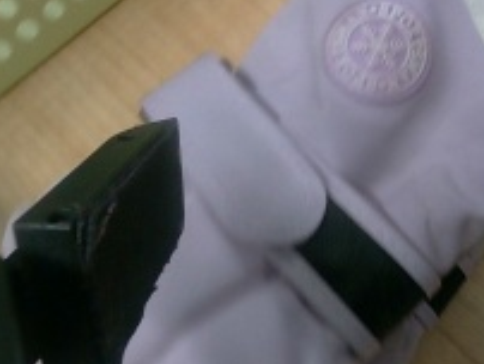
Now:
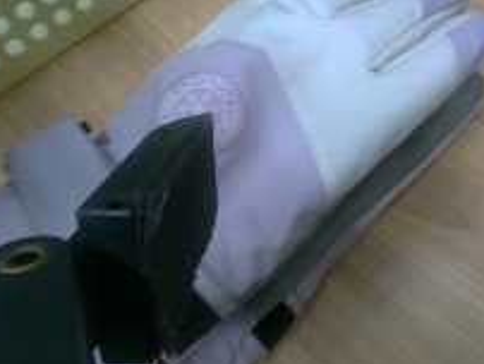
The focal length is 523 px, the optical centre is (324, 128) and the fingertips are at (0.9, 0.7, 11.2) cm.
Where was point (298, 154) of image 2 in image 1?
out of view
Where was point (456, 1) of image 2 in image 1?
out of view
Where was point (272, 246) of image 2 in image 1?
[481, 215]
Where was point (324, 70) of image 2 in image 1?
out of view
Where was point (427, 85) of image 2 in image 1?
out of view
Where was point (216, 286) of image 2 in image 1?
[423, 262]
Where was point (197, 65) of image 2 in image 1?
out of view
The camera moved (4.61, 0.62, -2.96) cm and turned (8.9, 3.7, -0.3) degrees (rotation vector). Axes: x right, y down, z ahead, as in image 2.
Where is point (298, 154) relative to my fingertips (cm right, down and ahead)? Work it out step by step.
Match in image 1: out of view, so can't triangulate
Estimated depth ≈ 16.9 cm
Right of the camera = (x - centre x) × depth / focal length = (298 - 324) × 16.9 / 523 = -0.8 cm
Down from the camera = (y - centre y) × depth / focal length = (154 - 128) × 16.9 / 523 = 0.8 cm
From the fingertips = (right, down, depth) - fingertips = (-0.8, 0.8, 16.9) - (0.9, 0.7, 11.2) = (-1.7, 0.1, 5.7) cm
Is that point where the fingertips would close? no
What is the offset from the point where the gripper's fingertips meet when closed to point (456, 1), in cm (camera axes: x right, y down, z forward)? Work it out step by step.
Match in image 1: out of view, so can't triangulate
Estimated depth ≈ 22.1 cm
Right of the camera = (x - centre x) × depth / focal length = (456 - 324) × 22.1 / 523 = 5.6 cm
Down from the camera = (y - centre y) × depth / focal length = (1 - 128) × 22.1 / 523 = -5.4 cm
From the fingertips = (right, down, depth) - fingertips = (5.6, -5.4, 22.1) - (0.9, 0.7, 11.2) = (4.7, -6.1, 10.9) cm
Is that point where the fingertips would close? no
